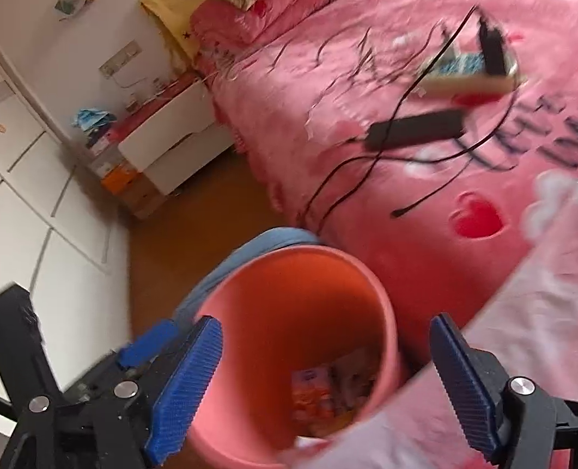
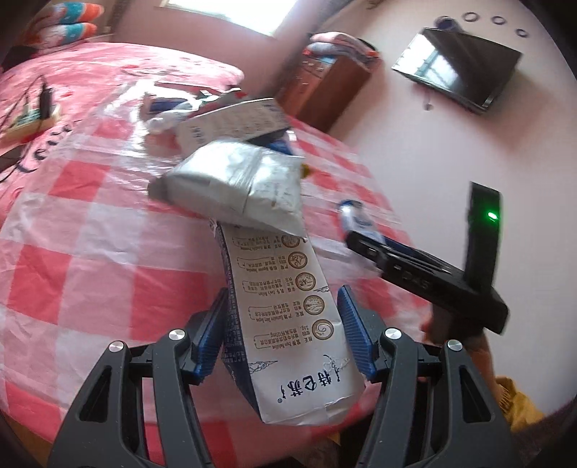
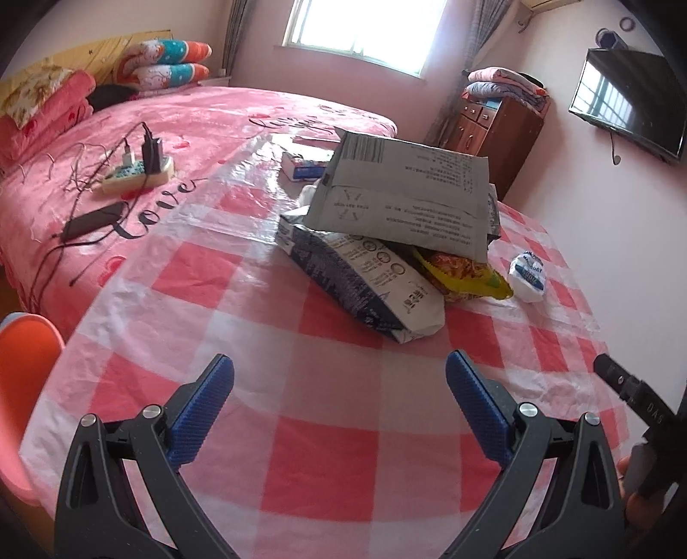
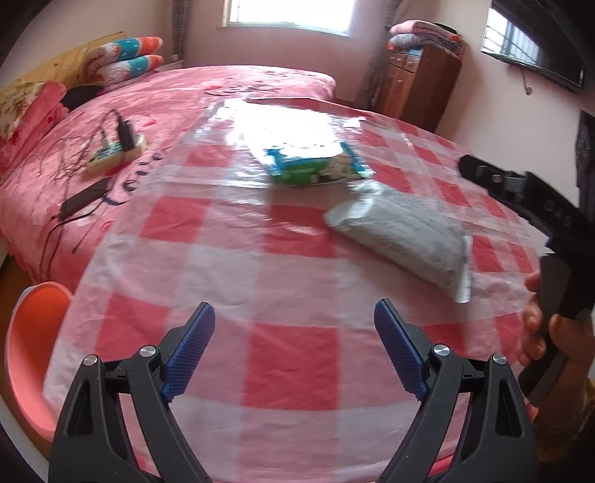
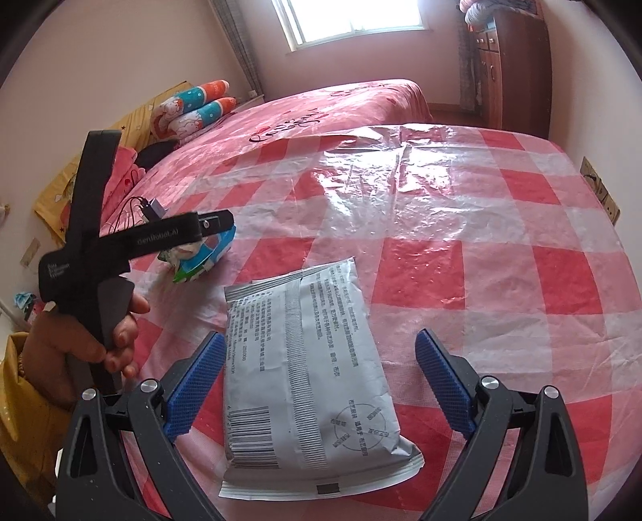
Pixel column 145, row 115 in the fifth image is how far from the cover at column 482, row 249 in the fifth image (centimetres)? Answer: Close to 256.6 cm.
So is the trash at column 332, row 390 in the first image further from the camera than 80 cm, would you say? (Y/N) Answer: N
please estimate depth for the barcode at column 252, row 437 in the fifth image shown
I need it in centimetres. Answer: It's roughly 8.9 cm from the lens.
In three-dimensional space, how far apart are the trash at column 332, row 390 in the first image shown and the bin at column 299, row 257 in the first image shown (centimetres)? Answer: It's about 20.8 cm.
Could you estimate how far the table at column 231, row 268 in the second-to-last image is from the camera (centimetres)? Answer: About 16.2 cm from the camera.
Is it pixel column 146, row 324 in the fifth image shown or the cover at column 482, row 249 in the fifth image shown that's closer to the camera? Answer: The cover at column 482, row 249 in the fifth image shown is closer.
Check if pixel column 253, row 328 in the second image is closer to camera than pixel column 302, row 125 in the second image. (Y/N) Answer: Y
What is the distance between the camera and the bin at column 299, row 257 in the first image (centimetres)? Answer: 33.2 cm or so.
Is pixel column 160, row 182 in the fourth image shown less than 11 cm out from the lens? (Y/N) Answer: N
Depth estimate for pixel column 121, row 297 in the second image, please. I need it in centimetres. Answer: Pixel column 121, row 297 in the second image sits about 11.5 cm away.
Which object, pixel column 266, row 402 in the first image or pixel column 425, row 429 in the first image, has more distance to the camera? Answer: My answer is pixel column 266, row 402 in the first image.
